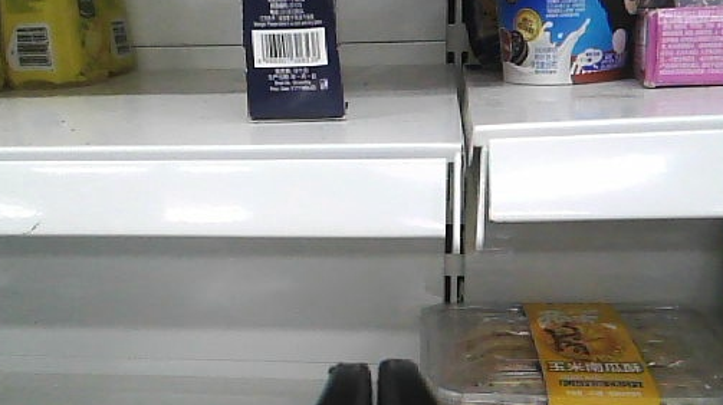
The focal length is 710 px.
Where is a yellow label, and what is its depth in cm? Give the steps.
Pixel: (602, 392)
Endpoints: (548, 399), (655, 388)
Span in pixels = √((655 − 548)² + (399 − 388)²) = 108 px
Actual span ≈ 7.2 cm
Depth = focal length × actual span / span in pixels = 710 × 7.2 / 108 = 47.3 cm
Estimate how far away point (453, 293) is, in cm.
63.8
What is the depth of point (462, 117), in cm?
33.0
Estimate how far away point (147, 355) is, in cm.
69.4
